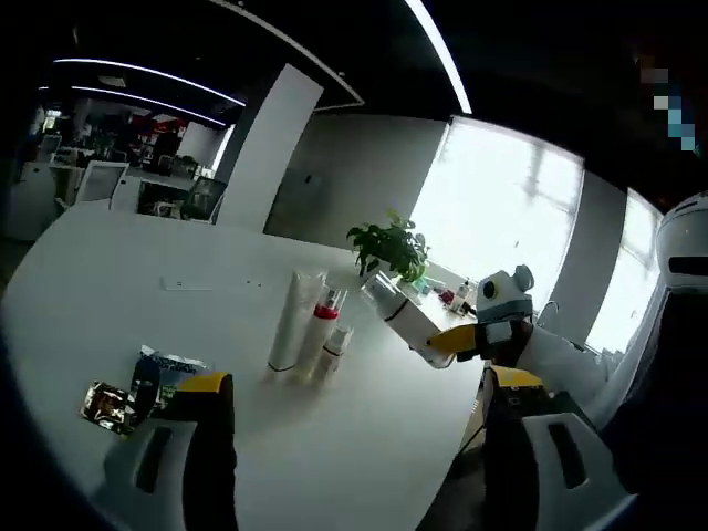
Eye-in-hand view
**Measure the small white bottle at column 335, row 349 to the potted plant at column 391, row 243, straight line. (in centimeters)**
75.5 centimeters

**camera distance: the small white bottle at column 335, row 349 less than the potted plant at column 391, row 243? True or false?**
True

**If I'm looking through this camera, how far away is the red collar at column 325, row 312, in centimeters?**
32.0 centimeters

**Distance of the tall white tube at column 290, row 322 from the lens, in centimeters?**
27.3 centimeters

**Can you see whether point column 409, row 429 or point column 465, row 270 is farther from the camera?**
Point column 465, row 270

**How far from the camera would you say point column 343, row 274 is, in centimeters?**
104.9 centimeters

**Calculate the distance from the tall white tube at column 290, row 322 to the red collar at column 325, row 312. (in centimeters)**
6.0 centimeters

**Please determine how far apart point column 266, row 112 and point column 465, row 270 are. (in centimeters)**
291.1 centimeters

